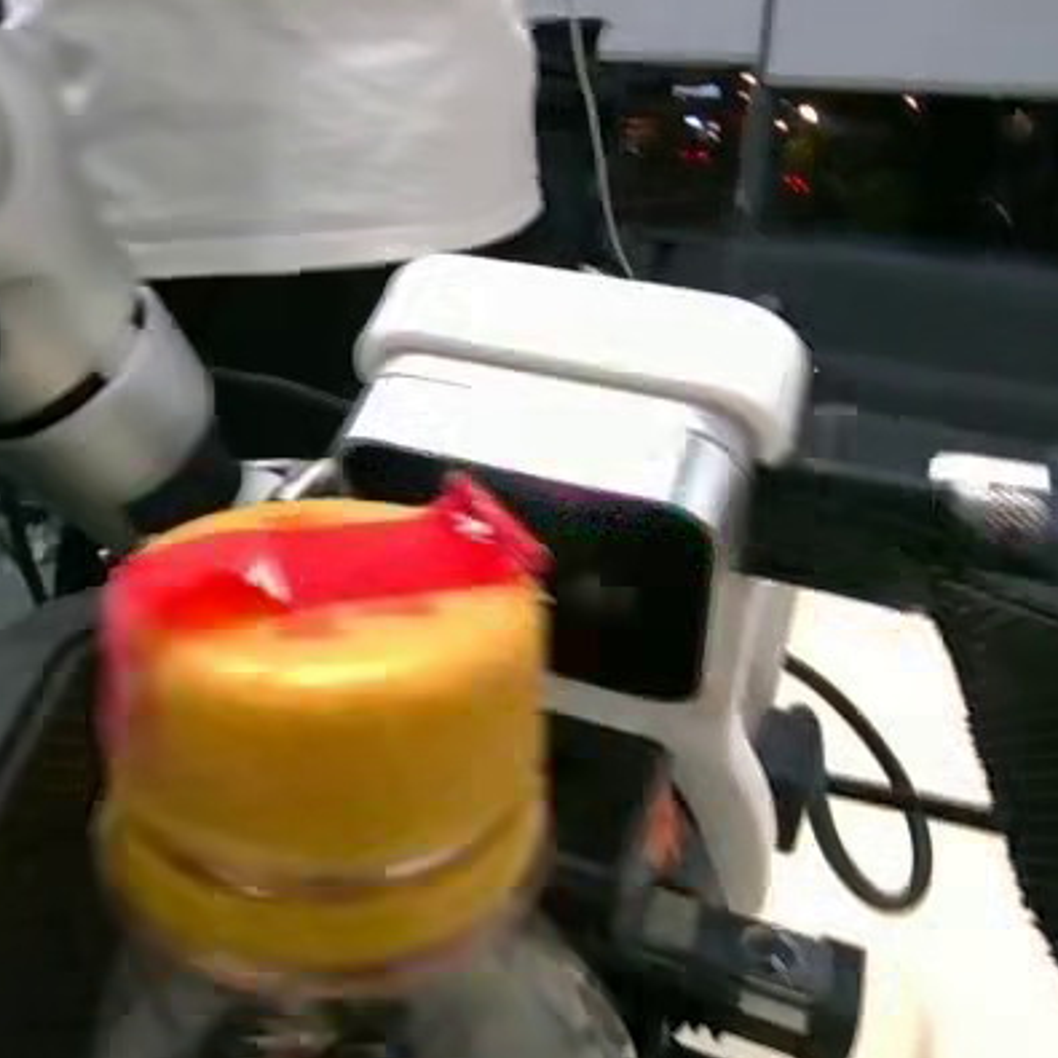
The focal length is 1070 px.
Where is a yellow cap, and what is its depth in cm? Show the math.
Position in the image: (325, 807)
Opposite edges: (309, 608), (351, 970)
Apparent size = sqrt((351 - 309)^2 + (970 - 608)^2) = 364 px
Physical size ≈ 2.4 cm
Depth = focal length * physical size / apparent size = 1070 * 2.4 / 364 = 7.1 cm
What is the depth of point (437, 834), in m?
0.071
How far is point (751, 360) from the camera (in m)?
0.118
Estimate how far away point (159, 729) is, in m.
0.070
